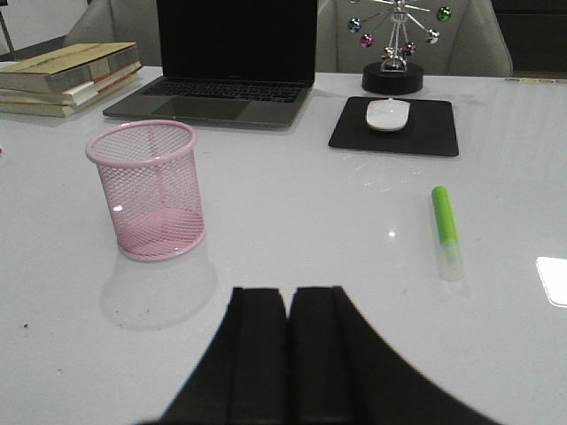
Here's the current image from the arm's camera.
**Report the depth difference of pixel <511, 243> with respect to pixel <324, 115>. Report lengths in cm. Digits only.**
-28

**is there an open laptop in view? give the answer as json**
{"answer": "yes"}

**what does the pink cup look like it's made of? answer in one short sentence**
it looks like it's made of metal mesh.

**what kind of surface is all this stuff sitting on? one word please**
table

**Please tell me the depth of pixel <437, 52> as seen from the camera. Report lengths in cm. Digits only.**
94

